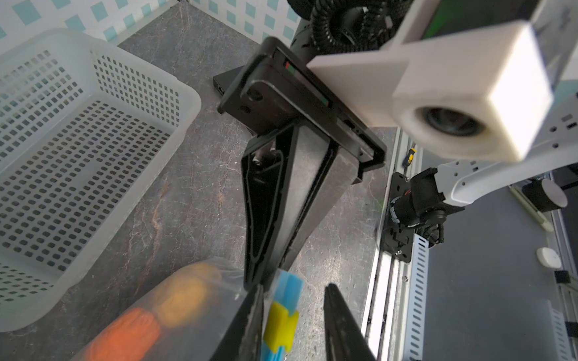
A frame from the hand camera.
What's the camera-distance offset of pixel (467, 335) beyond pixel (65, 80)?
A) 6.3 centimeters
B) 12.6 centimeters
A)

What's the camera-distance offset of pixel (153, 12) beyond pixel (81, 20)?
A) 13.5 centimeters
B) 9.3 centimeters
A)

What's the camera-distance offset of pixel (503, 292) beyond pixel (63, 84)?
A) 24.3 centimeters
B) 12.5 centimeters
C) 92.1 centimeters
D) 47.3 centimeters
B)

What depth does the camera see pixel (544, 208) at?
A) 62.4 centimeters
B) 113.4 centimeters
C) 34.3 centimeters
A)

How far does pixel (467, 335) sit from pixel (153, 12)?
A) 103.2 centimeters
B) 51.5 centimeters
C) 206.8 centimeters
A)

how far pixel (503, 292) from pixel (81, 20)
A) 59.7 centimeters
B) 107.8 centimeters
B)

